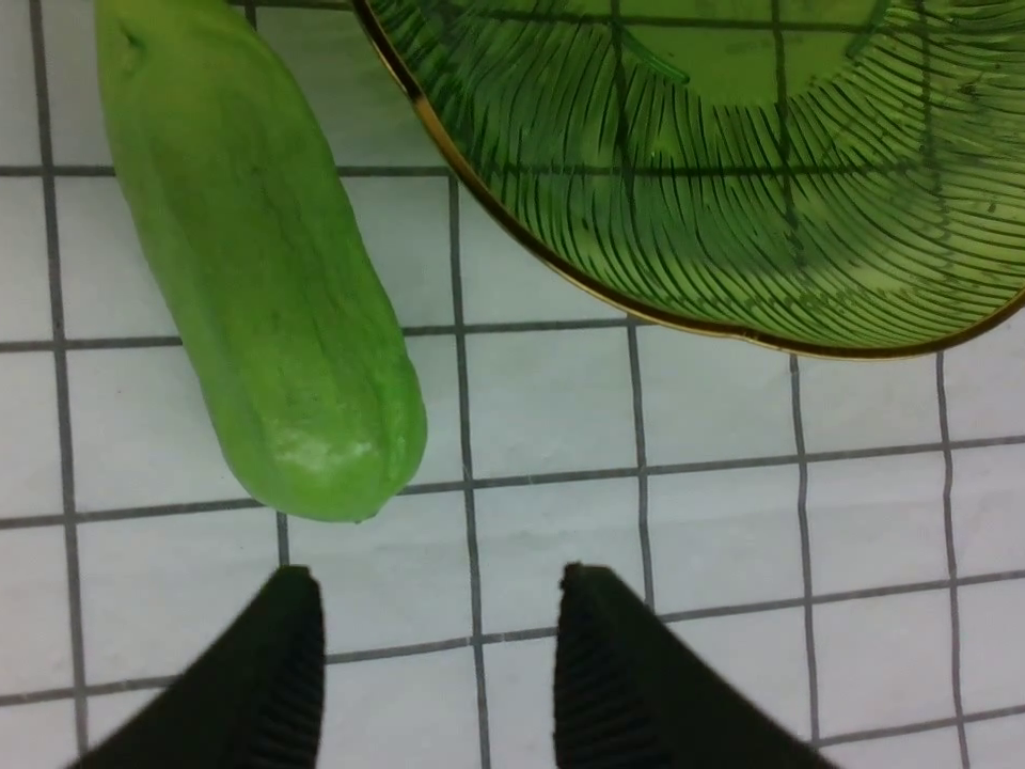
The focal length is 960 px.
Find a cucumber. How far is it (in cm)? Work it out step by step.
Position in the image: (263, 268)
Edges: (159, 288), (353, 211)
Span in the image = √((353 - 159)² + (288 - 211)²) = 209 px
Real span ≈ 4.3 cm
Depth = focal length · real span / span in the image = 960 · 4.3 / 209 = 19.8 cm
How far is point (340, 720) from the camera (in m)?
0.237
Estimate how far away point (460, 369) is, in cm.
24.4
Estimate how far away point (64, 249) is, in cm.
22.1
